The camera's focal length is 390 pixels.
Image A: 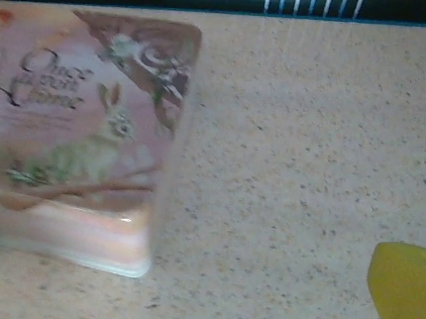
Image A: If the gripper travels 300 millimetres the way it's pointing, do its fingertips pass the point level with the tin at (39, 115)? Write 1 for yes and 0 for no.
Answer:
1
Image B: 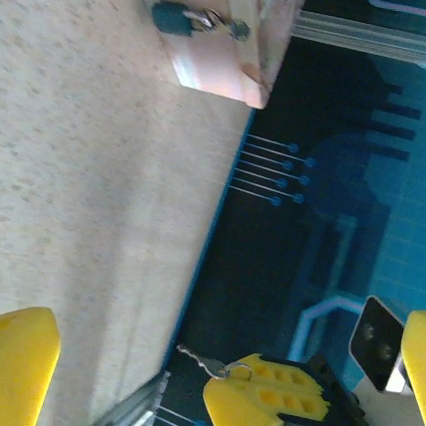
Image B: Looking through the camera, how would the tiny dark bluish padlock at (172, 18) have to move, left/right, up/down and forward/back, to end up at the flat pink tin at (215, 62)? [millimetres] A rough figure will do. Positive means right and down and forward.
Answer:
29, 15, 50
